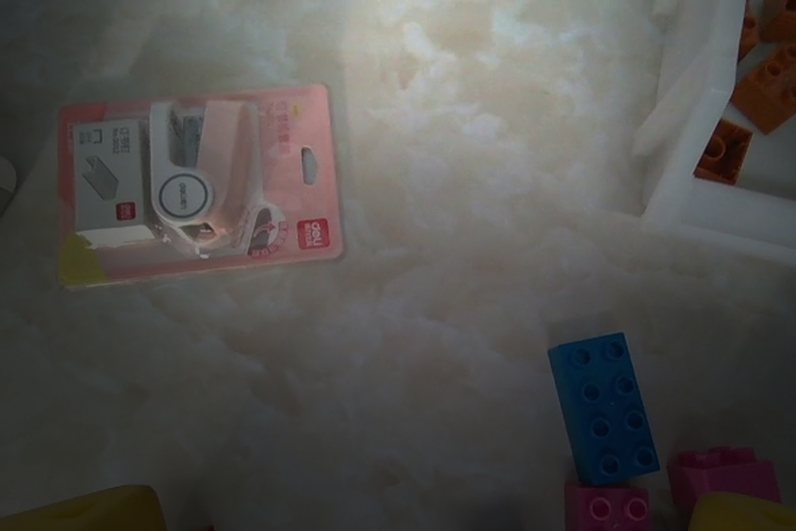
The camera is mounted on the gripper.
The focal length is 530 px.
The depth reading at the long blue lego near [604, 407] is 0.235 metres.
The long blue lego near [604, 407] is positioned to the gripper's right.
